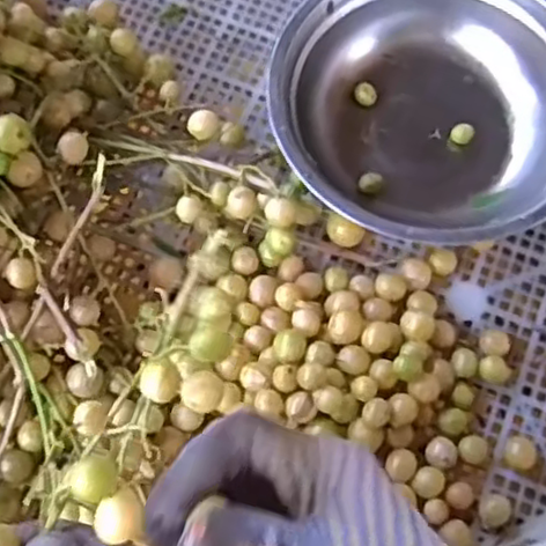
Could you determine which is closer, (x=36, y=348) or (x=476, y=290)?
(x=36, y=348)

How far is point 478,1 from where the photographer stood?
17.29 inches

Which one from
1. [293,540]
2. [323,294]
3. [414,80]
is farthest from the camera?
[414,80]

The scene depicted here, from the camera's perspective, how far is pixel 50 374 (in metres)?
0.386

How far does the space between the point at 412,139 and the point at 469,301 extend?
10.8 centimetres

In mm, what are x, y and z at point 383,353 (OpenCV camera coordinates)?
(58, 42, 399)

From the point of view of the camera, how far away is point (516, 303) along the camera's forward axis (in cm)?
42.7

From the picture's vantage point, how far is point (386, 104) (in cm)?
47.2

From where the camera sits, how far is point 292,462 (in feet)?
0.968

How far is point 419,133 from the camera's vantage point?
1.532ft

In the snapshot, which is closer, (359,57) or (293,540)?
(293,540)

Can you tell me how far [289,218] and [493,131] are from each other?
150 mm

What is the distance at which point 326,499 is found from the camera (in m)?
0.290

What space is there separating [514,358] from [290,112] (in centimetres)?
18.4

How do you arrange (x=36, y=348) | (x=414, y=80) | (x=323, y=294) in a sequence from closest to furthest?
(x=36, y=348) → (x=323, y=294) → (x=414, y=80)

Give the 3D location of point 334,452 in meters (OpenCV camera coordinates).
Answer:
(0.024, 0.070, 0.300)

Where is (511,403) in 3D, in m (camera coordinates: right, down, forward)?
(0.127, 0.069, 0.406)

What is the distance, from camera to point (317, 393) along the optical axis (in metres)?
0.382

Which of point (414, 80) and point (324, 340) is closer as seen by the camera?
point (324, 340)

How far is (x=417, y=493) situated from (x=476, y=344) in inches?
3.35

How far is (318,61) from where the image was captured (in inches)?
17.58

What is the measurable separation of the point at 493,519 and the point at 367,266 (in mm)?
147

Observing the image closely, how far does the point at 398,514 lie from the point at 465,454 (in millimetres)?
111
